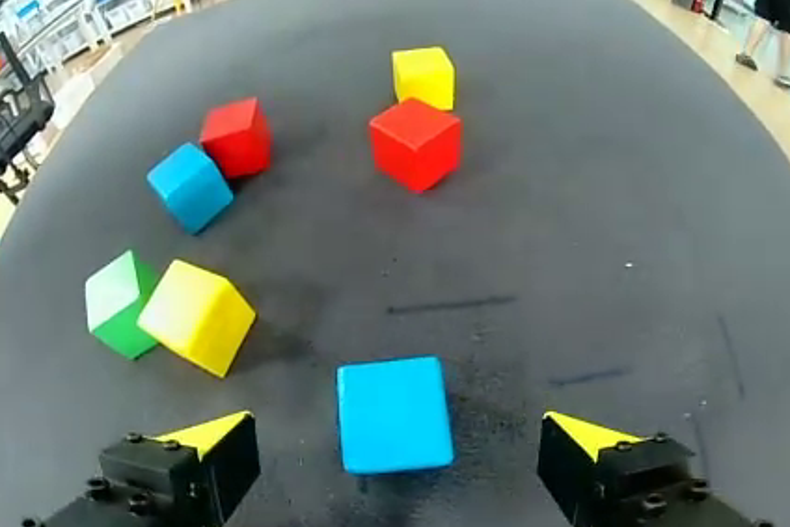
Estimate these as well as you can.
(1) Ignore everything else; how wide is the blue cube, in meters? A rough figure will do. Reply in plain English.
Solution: Looks like 0.03 metres.
